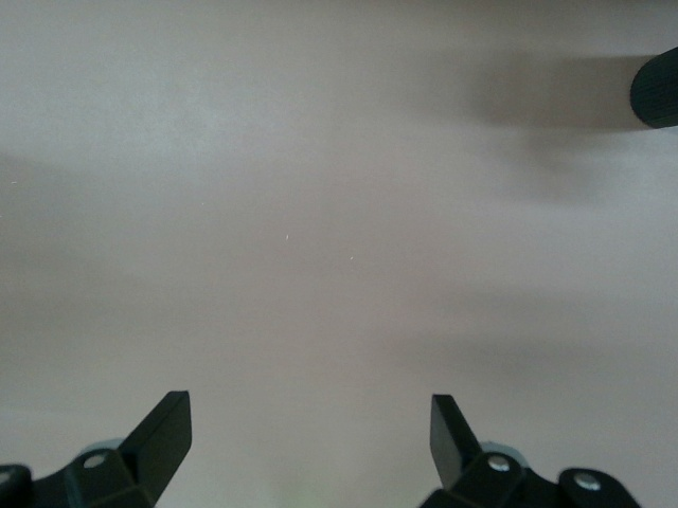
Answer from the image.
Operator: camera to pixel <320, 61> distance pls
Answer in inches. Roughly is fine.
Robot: 22
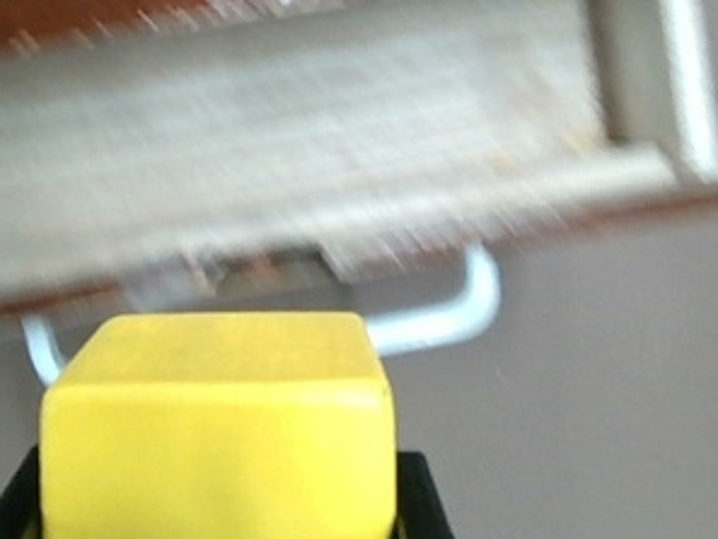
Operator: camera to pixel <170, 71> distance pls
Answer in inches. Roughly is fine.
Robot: 14
